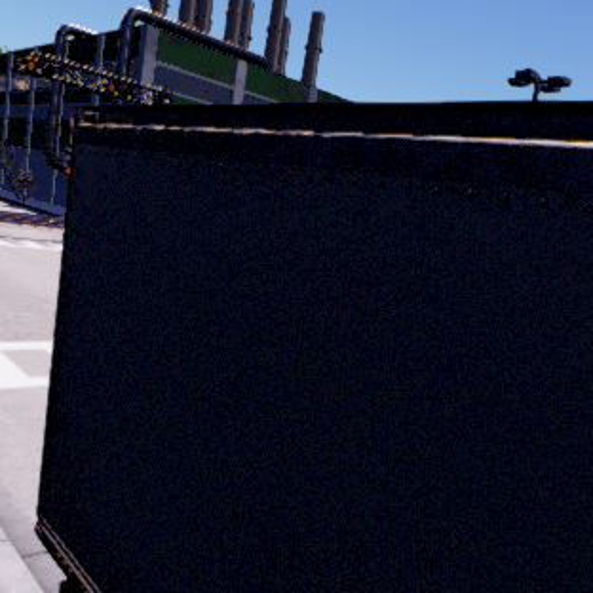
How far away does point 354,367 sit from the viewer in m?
2.07

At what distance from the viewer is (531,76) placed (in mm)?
22283

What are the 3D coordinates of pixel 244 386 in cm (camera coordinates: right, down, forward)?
(-21, 38, 256)

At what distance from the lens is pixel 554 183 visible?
1525mm

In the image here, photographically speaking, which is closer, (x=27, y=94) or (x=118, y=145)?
(x=118, y=145)

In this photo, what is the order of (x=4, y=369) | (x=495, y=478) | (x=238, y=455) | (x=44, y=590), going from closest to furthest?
(x=495, y=478)
(x=238, y=455)
(x=44, y=590)
(x=4, y=369)

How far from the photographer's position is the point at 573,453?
1.47 m

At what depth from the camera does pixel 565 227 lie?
1509 millimetres

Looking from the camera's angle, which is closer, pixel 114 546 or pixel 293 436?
pixel 293 436

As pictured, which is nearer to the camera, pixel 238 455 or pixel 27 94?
pixel 238 455

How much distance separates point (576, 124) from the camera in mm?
1535

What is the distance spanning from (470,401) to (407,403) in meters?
0.24

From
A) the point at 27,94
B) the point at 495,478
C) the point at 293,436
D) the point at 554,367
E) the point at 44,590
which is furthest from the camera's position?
the point at 27,94

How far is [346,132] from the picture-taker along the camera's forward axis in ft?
7.21

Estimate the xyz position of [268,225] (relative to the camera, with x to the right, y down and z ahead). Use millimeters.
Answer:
(-98, -281, 2468)

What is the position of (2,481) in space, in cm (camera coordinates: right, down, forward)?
(-338, 218, 747)

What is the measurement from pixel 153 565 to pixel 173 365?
40.6 inches

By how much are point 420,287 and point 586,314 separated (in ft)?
1.76

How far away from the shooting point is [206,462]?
277 cm

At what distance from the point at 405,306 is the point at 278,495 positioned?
0.97 meters

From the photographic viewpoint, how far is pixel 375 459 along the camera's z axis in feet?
6.51

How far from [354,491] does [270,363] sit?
2.05 feet

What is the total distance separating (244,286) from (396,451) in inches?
39.8
